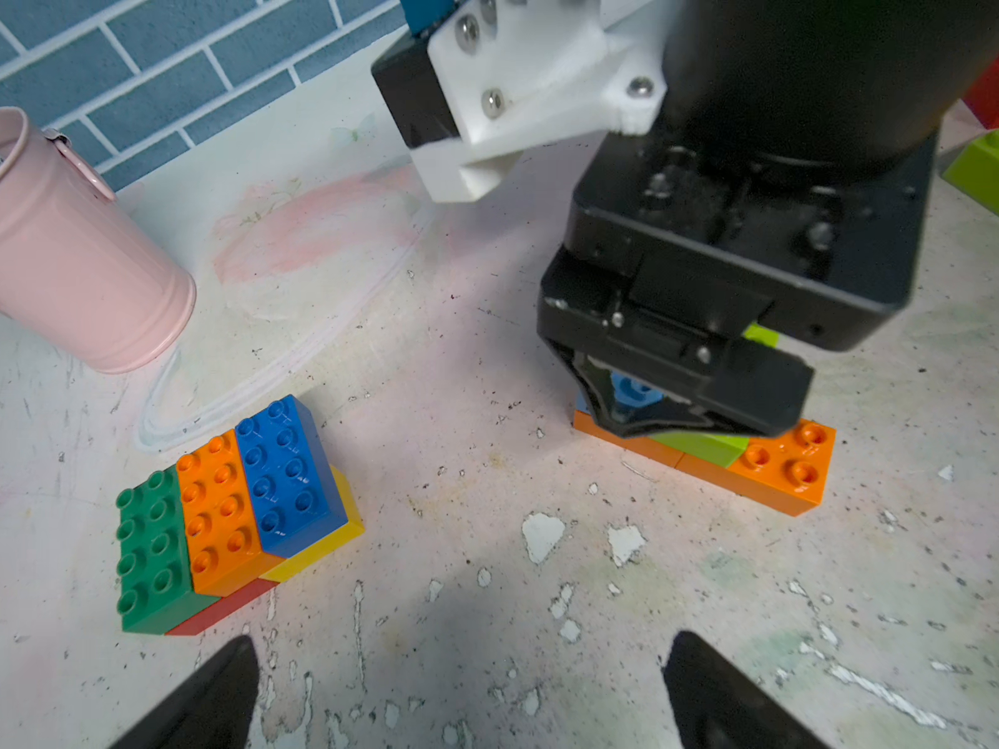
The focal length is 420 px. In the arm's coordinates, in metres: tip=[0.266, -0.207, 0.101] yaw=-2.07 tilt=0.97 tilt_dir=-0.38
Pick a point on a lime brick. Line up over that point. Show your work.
Lime brick: pixel (699, 446)
Spot straight below the gripper: (502, 638)
Error right in the image ~ 0.085 m
Error up in the image ~ 0.062 m
Image right, in the arm's axes = (cos(yaw), sin(yaw)) = (cos(-2.07), sin(-2.07)) = (-0.479, -0.878)
Image up, in the arm's axes = (-sin(yaw), cos(yaw)) = (0.878, -0.479)
Move = error right * image right + error up * image up = 0.085 * (-0.479, -0.878) + 0.062 * (0.878, -0.479) = (0.014, -0.104) m
Goal = tip + move = (0.266, -0.207) + (0.014, -0.104) = (0.280, -0.311) m
Length of the move = sqrt(0.014**2 + (-0.104)**2) = 0.105 m
Lined up before moving (within 0.02 m)? 0.105 >= 0.02, so no
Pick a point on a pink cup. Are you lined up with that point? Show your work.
Pink cup: pixel (37, 246)
Spot straight below the gripper: (502, 638)
Error right in the image ~ -0.233 m
Error up in the image ~ 0.175 m
Image right, in the arm's axes = (cos(yaw), sin(yaw)) = (cos(-2.07), sin(-2.07)) = (-0.479, -0.878)
Image up, in the arm's axes = (-sin(yaw), cos(yaw)) = (0.878, -0.479)
Move = error right * image right + error up * image up = -0.233 * (-0.479, -0.878) + 0.175 * (0.878, -0.479) = (0.265, 0.121) m
Goal = tip + move = (0.266, -0.207) + (0.265, 0.121) = (0.531, -0.086) m
Length of the move = sqrt(0.265**2 + 0.121**2) = 0.291 m
Lined up (within 0.02 m)? 0.291 >= 0.02, so no
